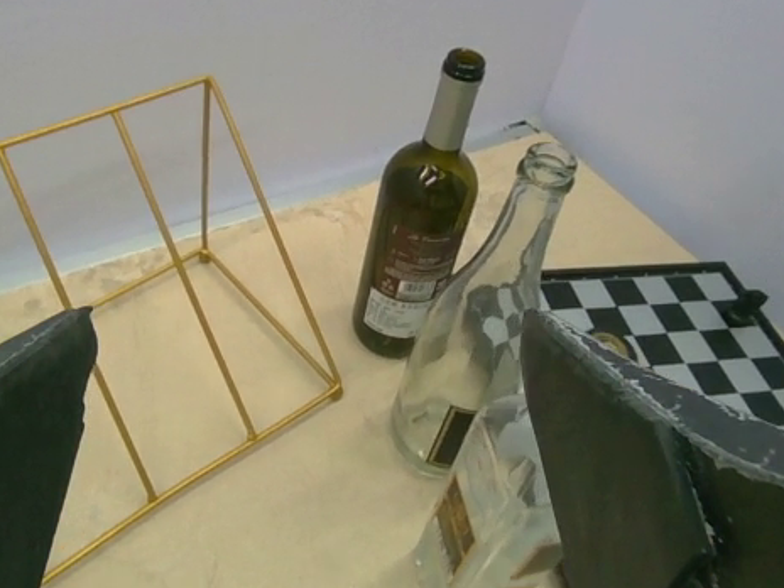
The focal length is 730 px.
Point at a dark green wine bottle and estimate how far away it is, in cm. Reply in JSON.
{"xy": [431, 181], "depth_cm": 53.0}
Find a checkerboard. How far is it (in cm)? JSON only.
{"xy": [646, 303], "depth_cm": 72.1}
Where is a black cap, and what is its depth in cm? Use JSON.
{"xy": [467, 61], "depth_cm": 48.3}
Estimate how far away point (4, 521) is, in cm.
10.6
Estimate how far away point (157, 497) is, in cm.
52.3
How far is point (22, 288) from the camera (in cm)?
65.2
